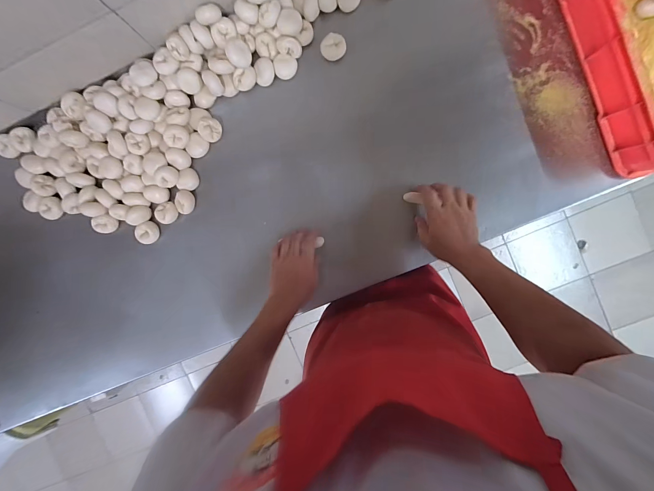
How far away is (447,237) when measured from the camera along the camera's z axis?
0.492 meters

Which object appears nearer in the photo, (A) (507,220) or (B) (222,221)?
(A) (507,220)

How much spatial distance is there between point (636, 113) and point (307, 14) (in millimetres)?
605

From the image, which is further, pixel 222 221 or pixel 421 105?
pixel 222 221

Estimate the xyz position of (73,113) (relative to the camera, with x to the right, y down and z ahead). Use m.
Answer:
(-0.520, -0.271, 0.585)

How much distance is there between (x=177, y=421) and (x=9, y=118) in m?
0.845

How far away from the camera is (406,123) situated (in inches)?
22.95

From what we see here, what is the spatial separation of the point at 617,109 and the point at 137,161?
3.015 ft

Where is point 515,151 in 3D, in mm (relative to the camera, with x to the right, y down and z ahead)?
(373, -185, 563)

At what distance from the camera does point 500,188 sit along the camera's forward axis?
0.576m

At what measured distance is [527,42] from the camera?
1.830 ft

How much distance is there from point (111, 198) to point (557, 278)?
1.825 meters

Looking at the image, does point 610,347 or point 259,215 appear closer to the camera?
point 610,347

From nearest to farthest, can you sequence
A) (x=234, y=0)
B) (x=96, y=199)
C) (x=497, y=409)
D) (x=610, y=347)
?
(x=497, y=409), (x=610, y=347), (x=234, y=0), (x=96, y=199)

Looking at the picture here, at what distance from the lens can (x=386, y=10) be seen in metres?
0.566

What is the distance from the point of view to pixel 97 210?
0.611 m

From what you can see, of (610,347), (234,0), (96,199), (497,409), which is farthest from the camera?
(96,199)

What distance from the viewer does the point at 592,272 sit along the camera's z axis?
140.9 centimetres

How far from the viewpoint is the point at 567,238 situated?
1404 mm

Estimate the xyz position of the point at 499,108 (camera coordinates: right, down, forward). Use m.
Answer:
(0.337, -0.267, 0.556)

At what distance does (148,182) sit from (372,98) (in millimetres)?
498

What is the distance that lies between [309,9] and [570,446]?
0.714m

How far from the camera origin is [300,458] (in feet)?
0.701
